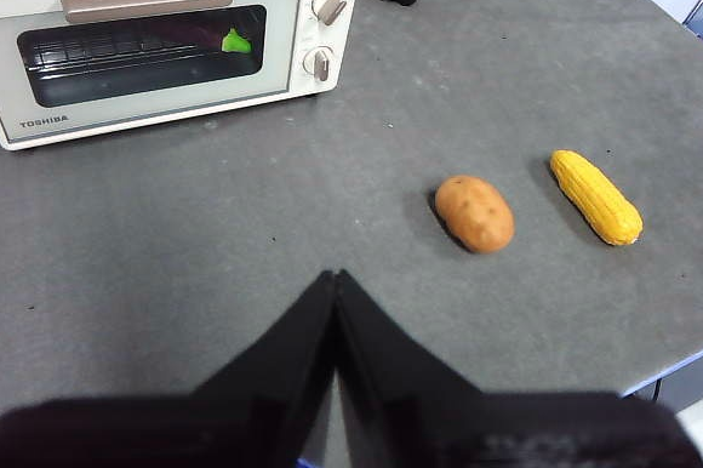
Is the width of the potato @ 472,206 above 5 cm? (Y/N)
Y.

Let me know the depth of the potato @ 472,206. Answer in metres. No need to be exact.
0.55 m.

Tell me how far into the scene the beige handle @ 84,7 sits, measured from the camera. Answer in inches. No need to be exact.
17 in.

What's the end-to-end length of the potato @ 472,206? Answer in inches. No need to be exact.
4 in.

